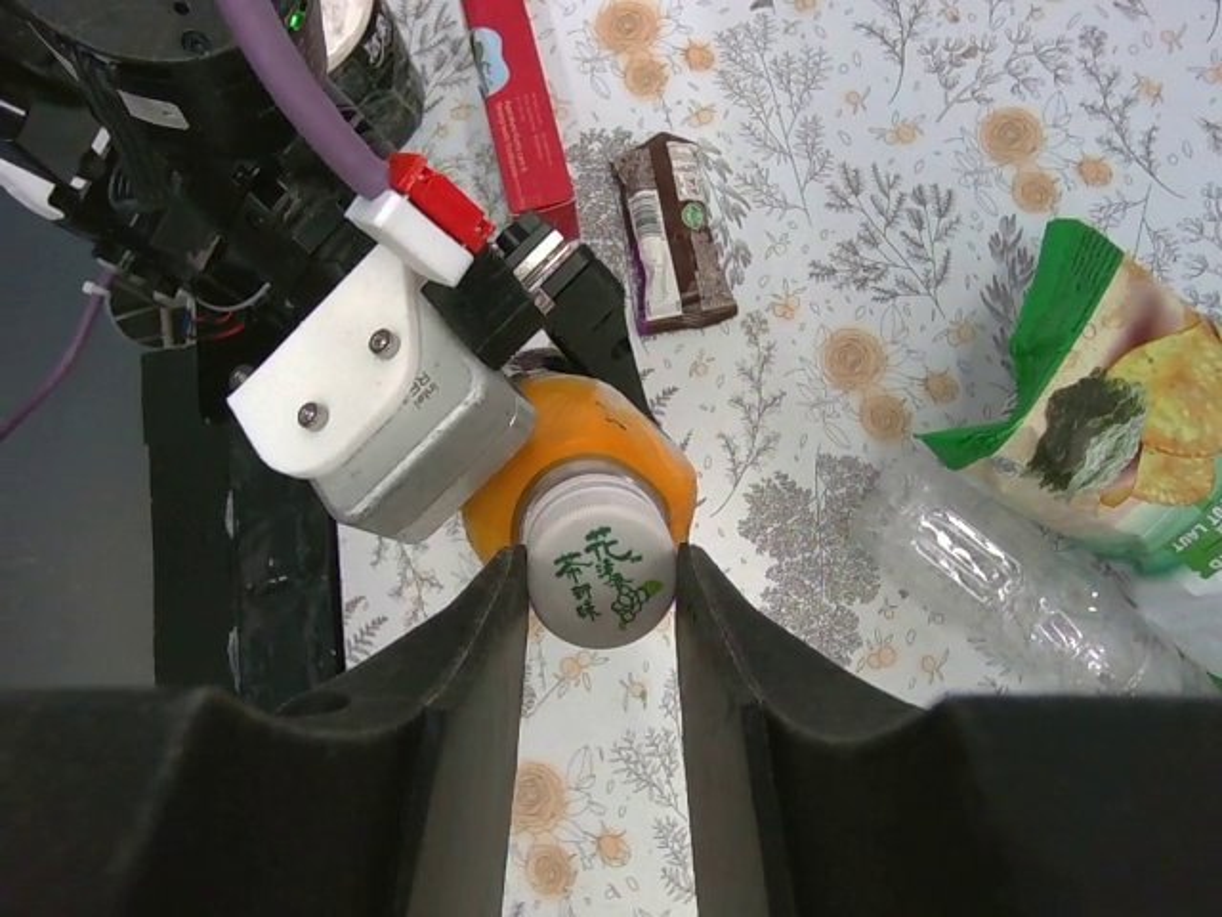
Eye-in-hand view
To make 'the dark packet at 680,277 is ___ the camera than the white-green cap at 596,535' true, which would you put in the blank, closer to or farther from?
[A] closer to
[B] farther from
Answer: [B] farther from
If this picture were rotated 90 degrees counterclockwise, which of the bottle at 596,495 or the dark packet at 680,277 would be further left?
[A] the bottle
[B] the dark packet
Answer: [B] the dark packet
If a fog effect that thickens with distance were added to this image, which of the dark packet at 680,277 or the white-green cap at 596,535 would look more washed out?
[A] the white-green cap
[B] the dark packet
Answer: [B] the dark packet
